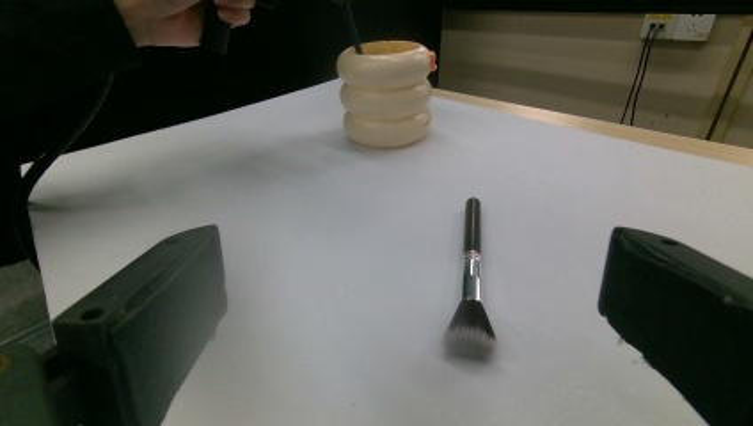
- If you set aside whichever of the brush near x=471, y=267 and the cup near x=386, y=93 is farther from the camera, is the cup near x=386, y=93 what remains?
- No
- To make the brush near x=471, y=267 as far from the camera as the cup near x=386, y=93, which way would the brush near x=471, y=267 need to move, toward the camera or away from the camera?
- Away from the camera
